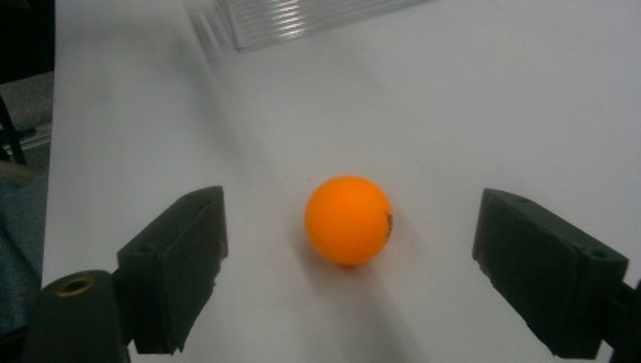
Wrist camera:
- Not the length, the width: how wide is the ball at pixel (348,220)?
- approx. 3.8 centimeters
